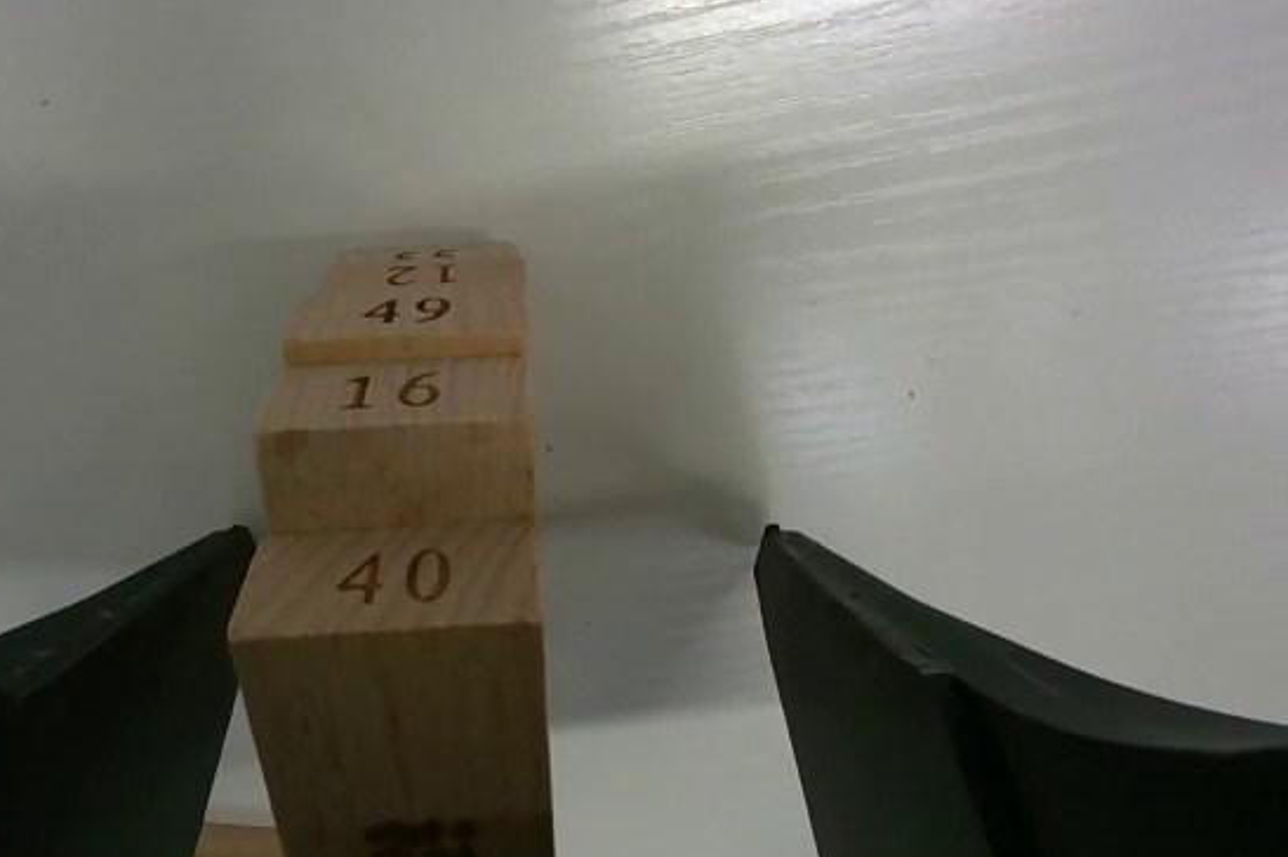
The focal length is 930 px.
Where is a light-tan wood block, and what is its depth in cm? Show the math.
Position in the image: (457, 314)
Endpoints: (298, 315), (526, 307)
Apparent size = sqrt((526 - 298)^2 + (315 - 307)^2) = 228 px
Real size ≈ 2.6 cm
Depth = focal length * real size / apparent size = 930 * 2.6 / 228 = 10.6 cm
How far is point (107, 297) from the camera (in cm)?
13.1
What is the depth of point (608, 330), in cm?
13.7
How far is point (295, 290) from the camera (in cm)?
13.2
